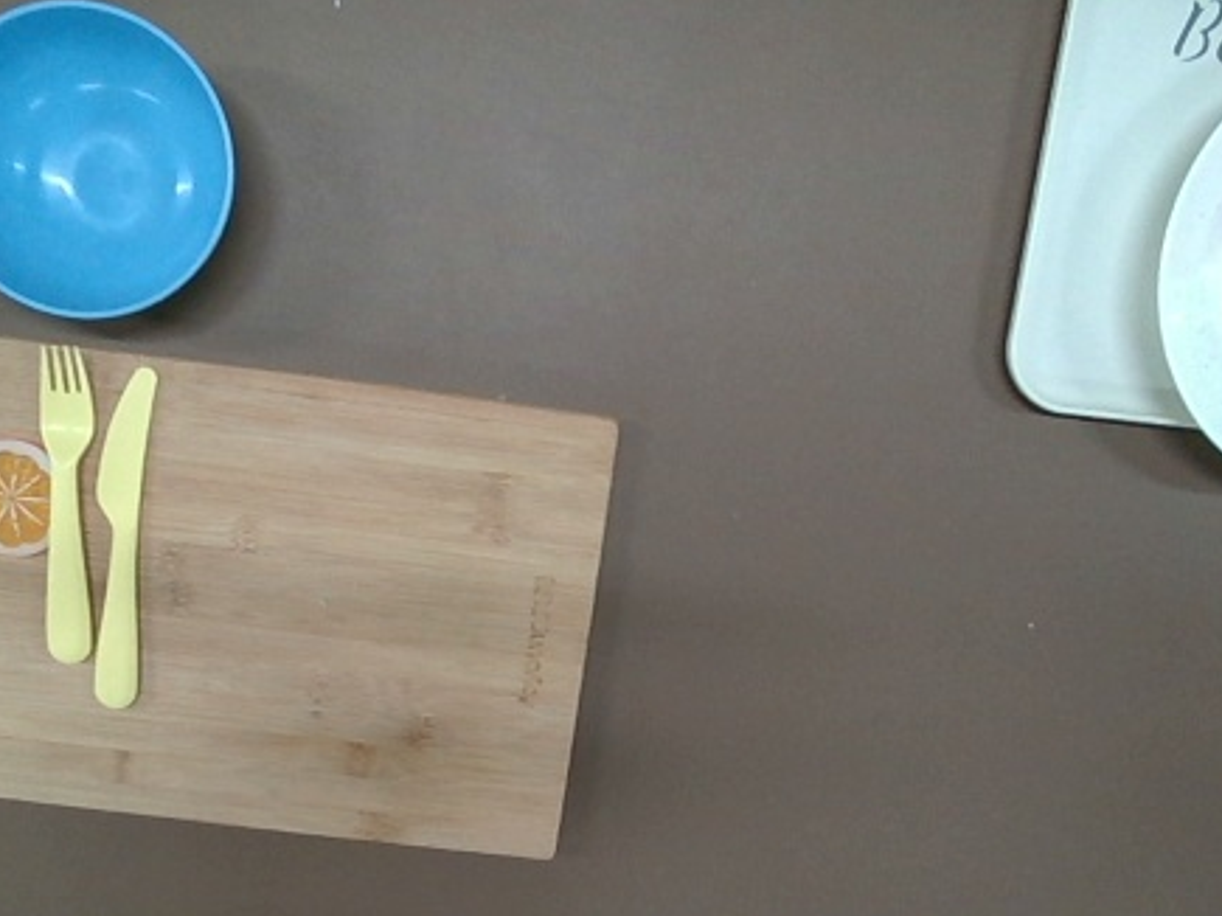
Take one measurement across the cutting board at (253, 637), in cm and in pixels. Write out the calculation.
Real span ≈ 23.6 cm
Endpoints: (231, 825), (285, 376)
Span in pixels = √((285 − 231)² + (825 − 376)²) = 452 px
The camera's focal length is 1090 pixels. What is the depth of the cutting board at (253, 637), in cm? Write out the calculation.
Depth = focal length × real span / span in pixels = 1090 × 23.6 / 452 = 56.9 cm
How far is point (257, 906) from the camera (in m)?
0.593
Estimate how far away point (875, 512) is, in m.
0.569
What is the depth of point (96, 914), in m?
0.591
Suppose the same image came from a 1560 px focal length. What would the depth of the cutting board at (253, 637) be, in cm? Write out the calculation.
Depth = focal length × real span / span in pixels = 1560 × 23.6 / 452 = 81.5 cm
